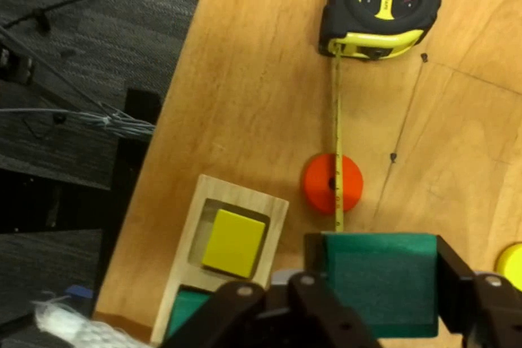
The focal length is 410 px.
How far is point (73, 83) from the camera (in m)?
1.107
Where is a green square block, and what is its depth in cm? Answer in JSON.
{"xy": [379, 264], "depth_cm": 14.8}
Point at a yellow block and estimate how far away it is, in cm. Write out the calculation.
Pixel: (236, 235)
Endpoints: (224, 271), (242, 216)
Size in pixels = √((242 - 224)² + (271 - 216)²) = 58 px
True size ≈ 3.2 cm
Distance = focal length · true size / size in pixels = 410 · 3.2 / 58 = 22.6 cm
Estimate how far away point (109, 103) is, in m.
1.116
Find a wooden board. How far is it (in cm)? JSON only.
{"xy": [504, 119], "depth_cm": 27.1}
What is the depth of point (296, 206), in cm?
25.3
